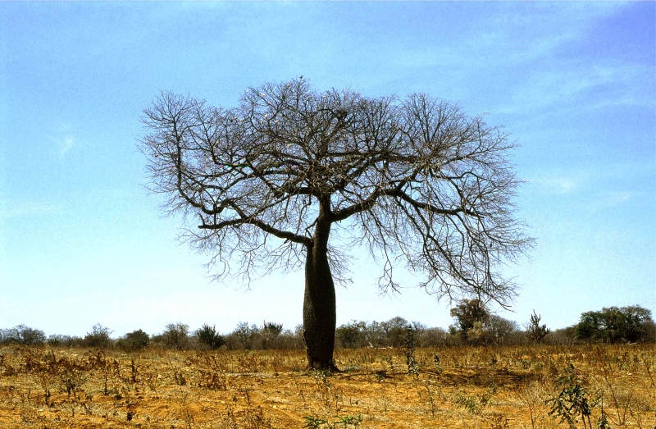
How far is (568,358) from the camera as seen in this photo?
13.4 metres

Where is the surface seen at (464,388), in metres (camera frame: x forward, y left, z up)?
(10.18, -2.31, -2.95)

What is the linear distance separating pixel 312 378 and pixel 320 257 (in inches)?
107

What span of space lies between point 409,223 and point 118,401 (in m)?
6.83

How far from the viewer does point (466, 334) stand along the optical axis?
102 feet

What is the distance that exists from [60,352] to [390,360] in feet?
30.2

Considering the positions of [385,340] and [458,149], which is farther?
[385,340]

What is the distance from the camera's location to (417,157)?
11.7 meters

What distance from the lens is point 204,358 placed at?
587 inches

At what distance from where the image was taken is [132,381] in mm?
9344

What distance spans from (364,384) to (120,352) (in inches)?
366

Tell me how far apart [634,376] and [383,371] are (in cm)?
466

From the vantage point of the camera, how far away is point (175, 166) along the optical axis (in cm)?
1330

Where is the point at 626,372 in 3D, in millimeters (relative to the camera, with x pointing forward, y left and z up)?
(11477, -5693, -3023)

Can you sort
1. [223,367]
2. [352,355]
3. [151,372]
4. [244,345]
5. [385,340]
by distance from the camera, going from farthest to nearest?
[385,340] → [244,345] → [352,355] → [223,367] → [151,372]

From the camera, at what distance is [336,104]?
1249 cm

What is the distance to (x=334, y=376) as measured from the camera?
450 inches

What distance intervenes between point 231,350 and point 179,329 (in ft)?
40.6

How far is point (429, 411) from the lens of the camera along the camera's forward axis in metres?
7.64

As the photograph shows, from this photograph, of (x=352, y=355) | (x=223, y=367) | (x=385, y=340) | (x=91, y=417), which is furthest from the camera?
(x=385, y=340)

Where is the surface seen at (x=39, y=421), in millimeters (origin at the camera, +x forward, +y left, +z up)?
(6363, 3052, -2188)

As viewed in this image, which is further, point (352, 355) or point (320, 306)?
point (352, 355)

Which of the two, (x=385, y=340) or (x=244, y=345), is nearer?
(x=244, y=345)
